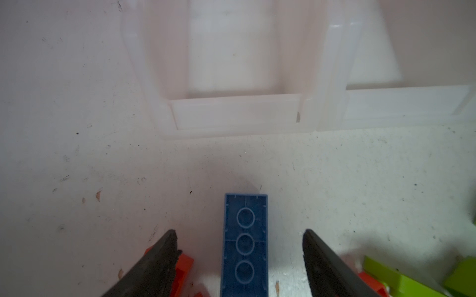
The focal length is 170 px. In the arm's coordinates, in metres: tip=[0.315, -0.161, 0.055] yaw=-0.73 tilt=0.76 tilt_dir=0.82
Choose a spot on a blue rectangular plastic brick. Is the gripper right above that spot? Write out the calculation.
Blue rectangular plastic brick: pixel (245, 223)
Going straight down, the gripper lands at: (237, 232)
Error right in the image ≈ 0.006 m
Error up in the image ≈ 0.005 m
Image right, in the arm's axes = (cos(yaw), sin(yaw)) = (cos(-0.73), sin(-0.73)) = (0.745, -0.667)
Image up, in the arm's axes = (-sin(yaw), cos(yaw)) = (0.667, 0.745)
Move = error right × image right + error up × image up = 0.006 × (0.745, -0.667) + 0.005 × (0.667, 0.745) = (0.008, 0.000) m
New position = tip + move = (0.315, -0.161) + (0.008, 0.000) = (0.323, -0.161) m
Distance to move = √(0.008² + 0.000²) = 0.008 m
Lined up (within 0.02 m)? 0.008 < 0.02, so yes
